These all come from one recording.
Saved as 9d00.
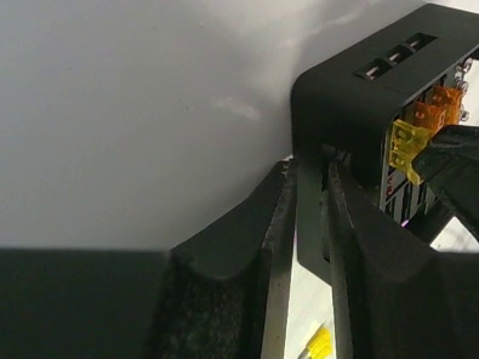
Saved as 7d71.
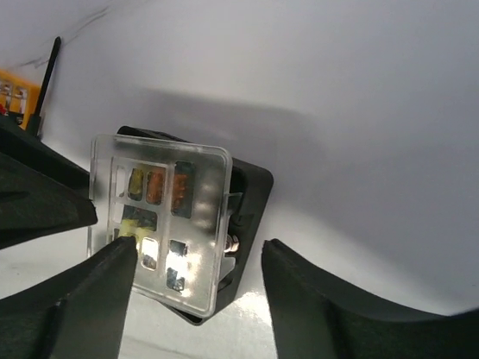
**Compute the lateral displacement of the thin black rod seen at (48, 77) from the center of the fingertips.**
Left 4.9in

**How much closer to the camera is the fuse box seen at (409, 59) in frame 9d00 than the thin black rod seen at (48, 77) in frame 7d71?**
5.2in

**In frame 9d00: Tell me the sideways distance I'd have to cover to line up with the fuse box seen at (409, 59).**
Right 1.4in

